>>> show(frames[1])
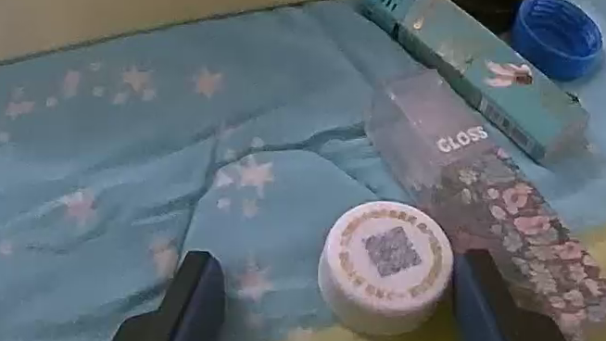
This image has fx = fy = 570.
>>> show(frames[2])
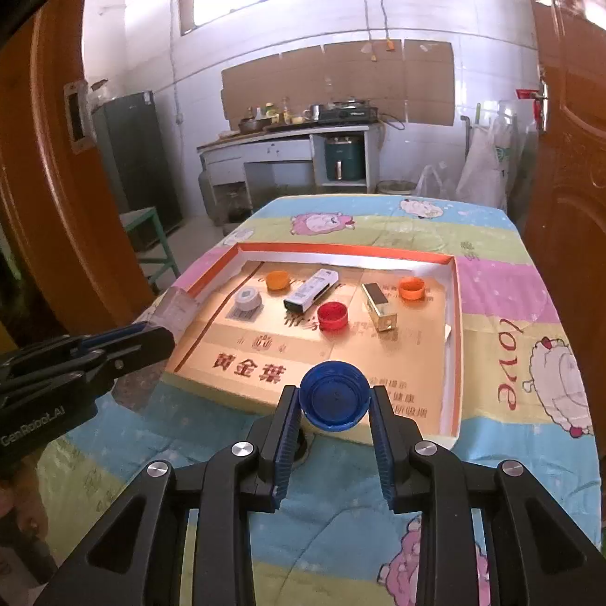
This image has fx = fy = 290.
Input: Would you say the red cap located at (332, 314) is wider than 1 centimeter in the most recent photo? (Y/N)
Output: Y
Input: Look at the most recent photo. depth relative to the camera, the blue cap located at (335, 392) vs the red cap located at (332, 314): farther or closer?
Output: Closer
